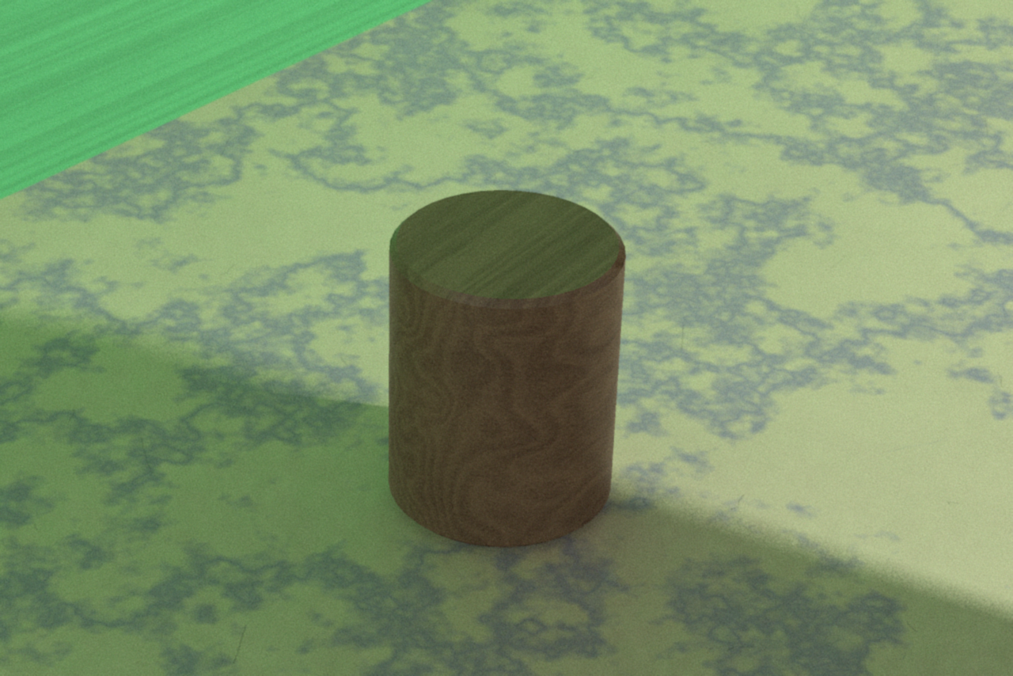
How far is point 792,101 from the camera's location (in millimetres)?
667

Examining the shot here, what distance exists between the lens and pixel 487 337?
453 mm

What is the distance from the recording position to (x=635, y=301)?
0.568m

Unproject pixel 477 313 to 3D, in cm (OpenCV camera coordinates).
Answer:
(-0.6, -0.5, 45.0)

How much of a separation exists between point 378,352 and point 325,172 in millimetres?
93

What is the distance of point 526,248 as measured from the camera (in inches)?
18.37

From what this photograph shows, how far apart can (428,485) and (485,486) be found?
1.3 cm

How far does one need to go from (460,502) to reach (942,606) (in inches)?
3.93

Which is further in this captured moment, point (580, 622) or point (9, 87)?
point (9, 87)

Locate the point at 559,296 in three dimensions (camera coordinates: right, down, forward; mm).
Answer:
(10, -8, 451)

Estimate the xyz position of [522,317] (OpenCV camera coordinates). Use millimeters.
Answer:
(3, -4, 450)

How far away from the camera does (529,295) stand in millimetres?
451

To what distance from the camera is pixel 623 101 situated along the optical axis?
0.663 metres

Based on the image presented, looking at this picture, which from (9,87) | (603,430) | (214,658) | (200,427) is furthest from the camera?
(9,87)

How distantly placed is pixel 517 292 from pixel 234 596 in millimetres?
84

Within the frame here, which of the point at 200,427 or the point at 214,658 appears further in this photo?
the point at 200,427

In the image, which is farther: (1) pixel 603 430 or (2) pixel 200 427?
(2) pixel 200 427

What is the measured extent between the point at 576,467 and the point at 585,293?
0.135 ft

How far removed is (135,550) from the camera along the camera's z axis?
476 mm

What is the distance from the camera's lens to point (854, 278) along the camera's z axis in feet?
1.905

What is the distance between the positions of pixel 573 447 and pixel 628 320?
0.094 meters

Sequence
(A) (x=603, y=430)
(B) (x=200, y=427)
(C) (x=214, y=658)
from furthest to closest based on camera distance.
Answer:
(B) (x=200, y=427) → (A) (x=603, y=430) → (C) (x=214, y=658)

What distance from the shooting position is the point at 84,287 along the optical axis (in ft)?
1.856
